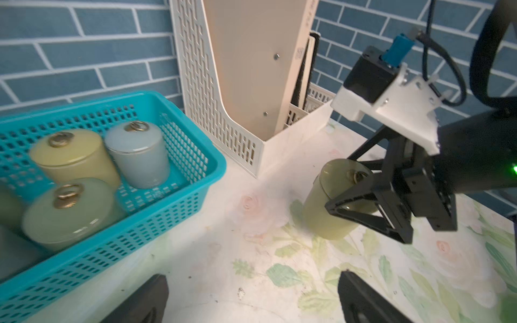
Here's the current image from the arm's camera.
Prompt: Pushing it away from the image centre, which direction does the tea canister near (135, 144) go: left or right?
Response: Left

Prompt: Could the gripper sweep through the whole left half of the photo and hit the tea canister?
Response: Yes

